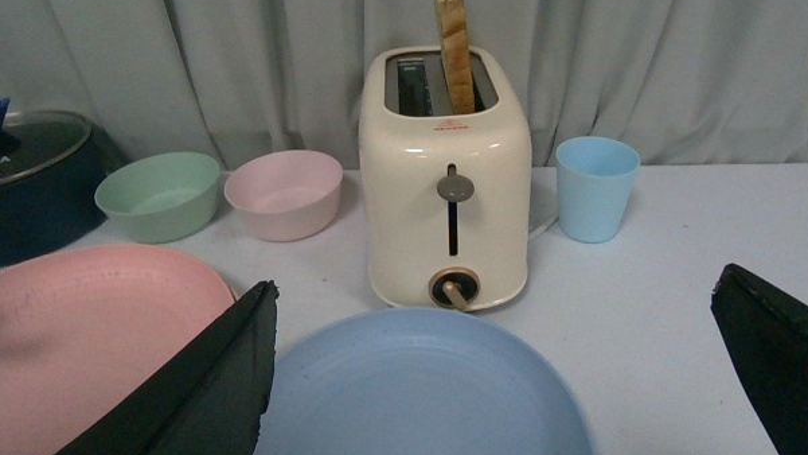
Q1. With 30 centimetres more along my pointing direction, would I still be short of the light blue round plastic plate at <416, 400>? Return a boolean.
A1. false

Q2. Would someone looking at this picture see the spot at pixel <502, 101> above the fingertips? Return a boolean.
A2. true

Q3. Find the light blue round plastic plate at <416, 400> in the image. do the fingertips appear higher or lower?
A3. higher

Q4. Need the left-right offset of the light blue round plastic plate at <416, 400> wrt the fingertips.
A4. 1.9 centimetres to the left

